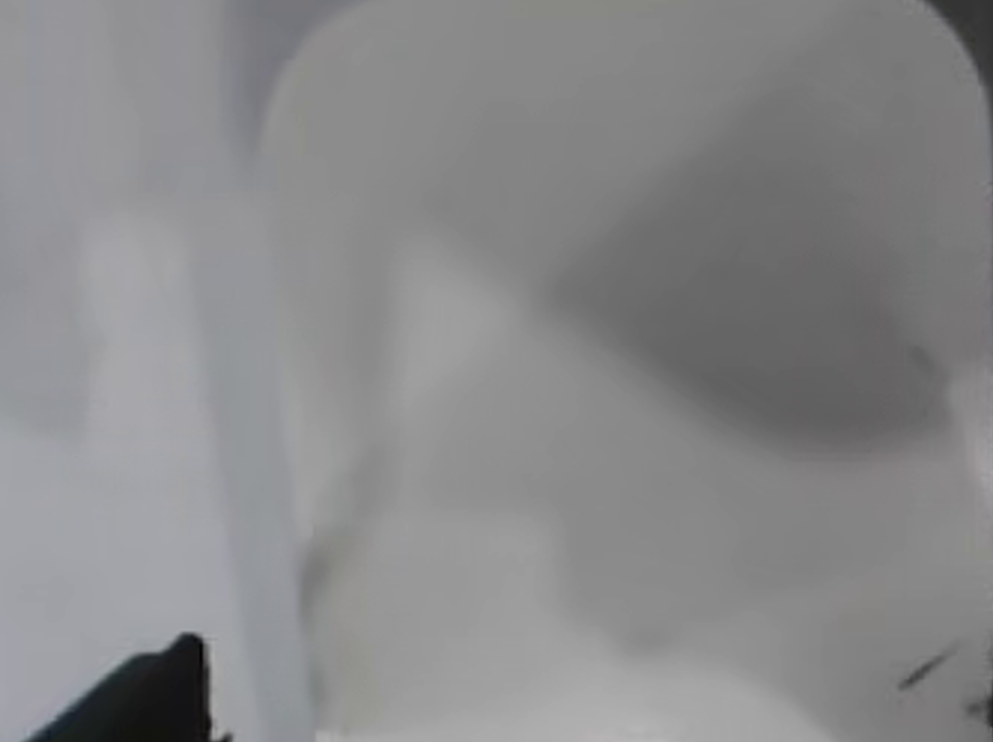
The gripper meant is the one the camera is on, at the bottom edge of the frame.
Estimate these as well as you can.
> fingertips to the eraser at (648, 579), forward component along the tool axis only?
Ignoring sideways offset, the eraser at (648, 579) is ahead of the fingertips along the gripper's pointing direction by 0.014 metres.
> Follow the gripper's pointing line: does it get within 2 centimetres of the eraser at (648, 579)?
Yes
